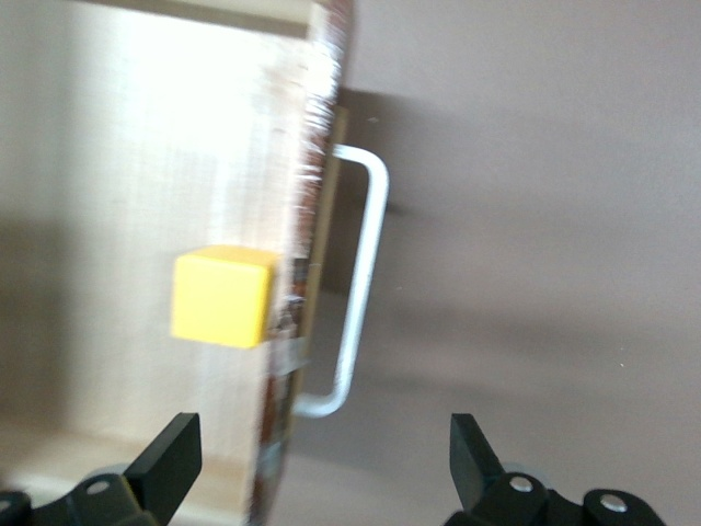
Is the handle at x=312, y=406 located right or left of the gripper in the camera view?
left
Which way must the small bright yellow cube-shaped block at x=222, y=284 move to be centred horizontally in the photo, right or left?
right
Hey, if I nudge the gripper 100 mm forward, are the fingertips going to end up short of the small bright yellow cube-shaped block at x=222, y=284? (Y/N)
N
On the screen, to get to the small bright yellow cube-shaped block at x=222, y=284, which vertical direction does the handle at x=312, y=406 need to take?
up
